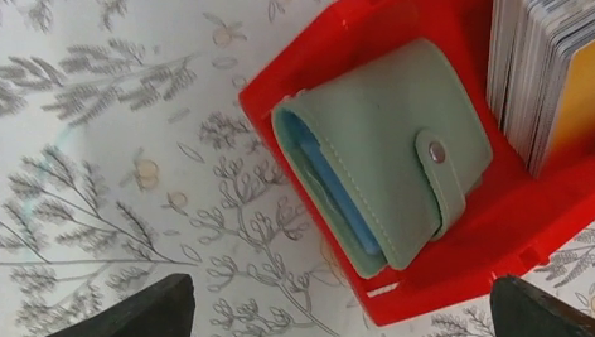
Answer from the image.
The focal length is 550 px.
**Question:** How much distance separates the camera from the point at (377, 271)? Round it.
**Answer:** about 21 centimetres

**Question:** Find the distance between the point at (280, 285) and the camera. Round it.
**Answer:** about 26 centimetres

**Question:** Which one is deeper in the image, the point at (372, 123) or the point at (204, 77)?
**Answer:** the point at (204, 77)

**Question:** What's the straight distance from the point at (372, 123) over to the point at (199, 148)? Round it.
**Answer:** about 9 centimetres

